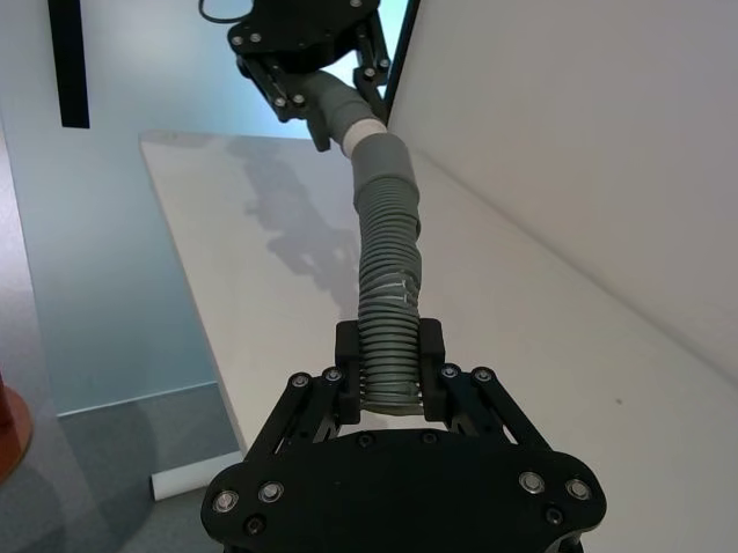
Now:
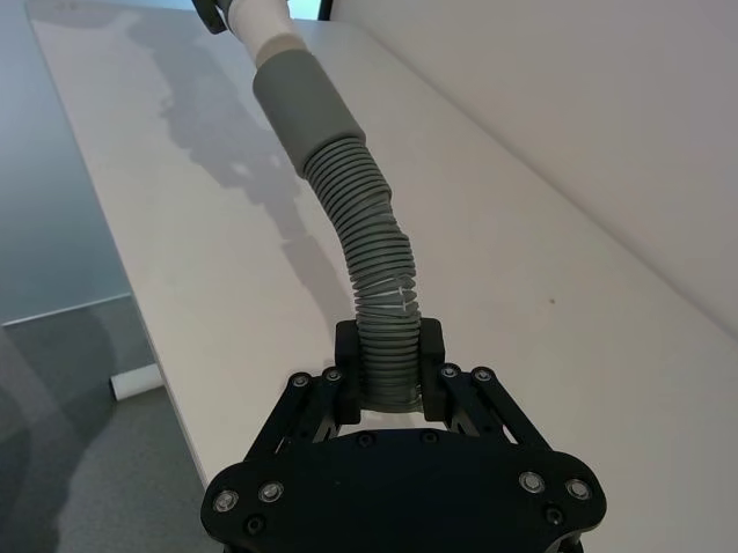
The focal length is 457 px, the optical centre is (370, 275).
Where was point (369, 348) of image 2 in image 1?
moved
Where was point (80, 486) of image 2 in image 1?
out of view
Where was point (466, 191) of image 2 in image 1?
[522, 286]
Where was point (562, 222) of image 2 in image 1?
[620, 316]
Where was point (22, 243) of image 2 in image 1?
[90, 335]
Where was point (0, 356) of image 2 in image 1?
[50, 448]
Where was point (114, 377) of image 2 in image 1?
[154, 475]
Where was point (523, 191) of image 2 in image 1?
[577, 287]
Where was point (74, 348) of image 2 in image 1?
[120, 443]
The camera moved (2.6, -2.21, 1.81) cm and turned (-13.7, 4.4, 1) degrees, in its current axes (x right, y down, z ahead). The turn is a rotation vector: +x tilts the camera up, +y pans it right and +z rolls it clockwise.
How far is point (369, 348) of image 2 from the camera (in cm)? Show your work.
Match in image 1: it moved, so can't triangulate
Depth ≈ 16.9 cm
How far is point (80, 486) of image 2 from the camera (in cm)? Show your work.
Match in image 1: out of view, so can't triangulate
Depth ≈ 79.7 cm
